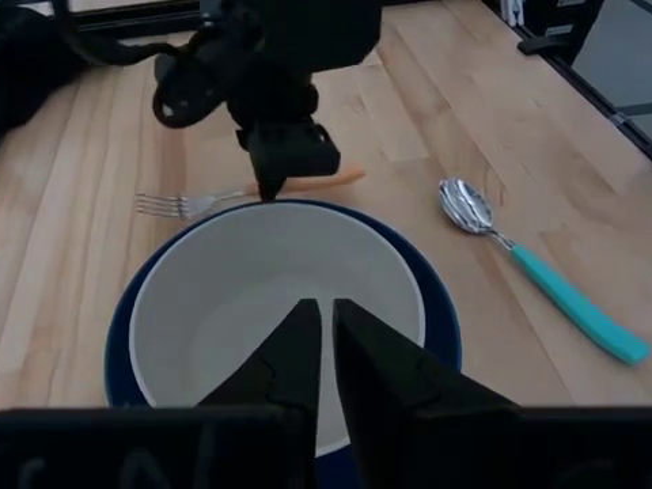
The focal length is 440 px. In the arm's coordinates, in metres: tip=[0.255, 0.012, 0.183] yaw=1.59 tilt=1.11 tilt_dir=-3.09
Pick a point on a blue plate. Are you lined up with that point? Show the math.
Blue plate: pixel (336, 466)
Where the gripper would land if lowered straight down: (336, 476)
Error right in the image ≈ 0.001 m
Error up in the image ≈ 0.004 m
Image right, in the arm's axes = (cos(yaw), sin(yaw)) = (cos(1.59), sin(1.59)) = (-0.019, 1.000)
Image up, in the arm's axes = (-sin(yaw), cos(yaw)) = (-1.000, -0.019)
Move = error right × image right + error up × image up = 0.001 × (-0.019, 1.000) + 0.004 × (-1.000, -0.019) = (-0.004, 0.001) m
Goal = tip + move = (0.255, 0.012) + (-0.004, 0.001) = (0.251, 0.013) m
Distance to move = √((-0.004)² + 0.001²) = 0.004 m
Lined up (within 0.02 m)? 0.004 < 0.02, so yes
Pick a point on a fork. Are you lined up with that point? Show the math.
Fork: pixel (182, 208)
Where the gripper would land if lowered straight down: (336, 476)
Error right in the image ≈ -0.119 m
Error up in the image ≈ 0.238 m
Image right, in the arm's axes = (cos(yaw), sin(yaw)) = (cos(1.59), sin(1.59)) = (-0.019, 1.000)
Image up, in the arm's axes = (-sin(yaw), cos(yaw)) = (-1.000, -0.019)
Move = error right × image right + error up × image up = -0.119 × (-0.019, 1.000) + 0.238 × (-1.000, -0.019) = (-0.236, -0.124) m
Goal = tip + move = (0.255, 0.012) + (-0.236, -0.124) = (0.019, -0.112) m
Distance to move = √((-0.236)² + (-0.124)²) = 0.267 m
Lined up (within 0.02 m)? 0.267 ≥ 0.02, so no
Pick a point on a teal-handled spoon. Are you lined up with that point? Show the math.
Teal-handled spoon: pixel (463, 203)
Where the gripper would land if lowered straight down: (336, 476)
Error right in the image ≈ 0.120 m
Error up in the image ≈ 0.214 m
Image right, in the arm's axes = (cos(yaw), sin(yaw)) = (cos(1.59), sin(1.59)) = (-0.019, 1.000)
Image up, in the arm's axes = (-sin(yaw), cos(yaw)) = (-1.000, -0.019)
Move = error right × image right + error up × image up = 0.120 × (-0.019, 1.000) + 0.214 × (-1.000, -0.019) = (-0.216, 0.116) m
Goal = tip + move = (0.255, 0.012) + (-0.216, 0.116) = (0.039, 0.128) m
Distance to move = √((-0.216)² + 0.116²) = 0.245 m
Lined up (within 0.02 m)? 0.245 ≥ 0.02, so no
